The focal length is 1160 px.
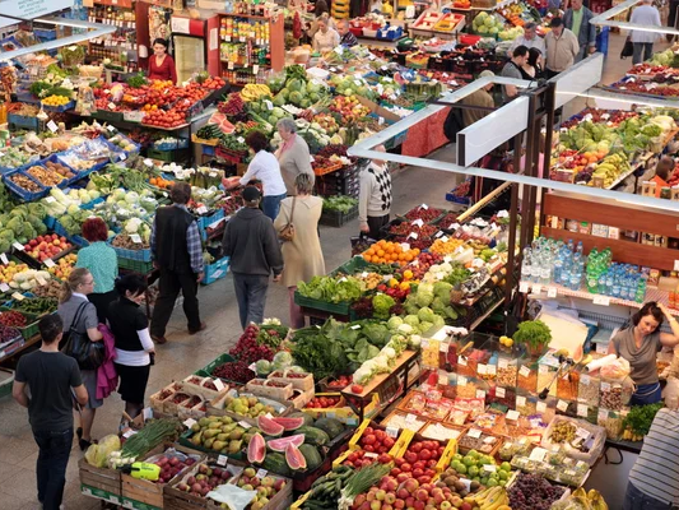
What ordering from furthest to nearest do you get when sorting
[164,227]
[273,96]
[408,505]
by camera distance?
[273,96] → [164,227] → [408,505]

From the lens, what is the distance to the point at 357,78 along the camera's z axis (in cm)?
1534

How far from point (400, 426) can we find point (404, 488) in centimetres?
94

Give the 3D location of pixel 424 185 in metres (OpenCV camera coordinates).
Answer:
(1.06, -0.86, 14.39)

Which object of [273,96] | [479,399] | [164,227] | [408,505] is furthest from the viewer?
[273,96]

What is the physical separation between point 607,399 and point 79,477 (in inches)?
140

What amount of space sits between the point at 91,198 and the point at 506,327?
4612 mm

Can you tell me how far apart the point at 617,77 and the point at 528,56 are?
223 inches

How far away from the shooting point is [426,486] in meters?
6.87

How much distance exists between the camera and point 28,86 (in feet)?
47.9

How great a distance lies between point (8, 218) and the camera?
10857 millimetres

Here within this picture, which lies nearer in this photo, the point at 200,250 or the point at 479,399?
the point at 479,399

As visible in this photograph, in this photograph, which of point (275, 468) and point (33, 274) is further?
point (33, 274)

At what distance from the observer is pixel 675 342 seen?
7989 millimetres

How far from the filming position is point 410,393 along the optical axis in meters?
8.17

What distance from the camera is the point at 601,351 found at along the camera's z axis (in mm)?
8767

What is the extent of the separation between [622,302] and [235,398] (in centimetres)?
313

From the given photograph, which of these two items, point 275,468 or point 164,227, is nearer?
point 275,468

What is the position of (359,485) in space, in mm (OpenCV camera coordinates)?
(121, 1363, 6874)

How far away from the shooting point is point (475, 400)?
8.01 m

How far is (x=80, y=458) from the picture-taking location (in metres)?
8.15

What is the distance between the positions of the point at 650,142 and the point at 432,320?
168 inches

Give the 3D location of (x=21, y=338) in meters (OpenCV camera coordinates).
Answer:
(-2.50, 0.65, 9.12)
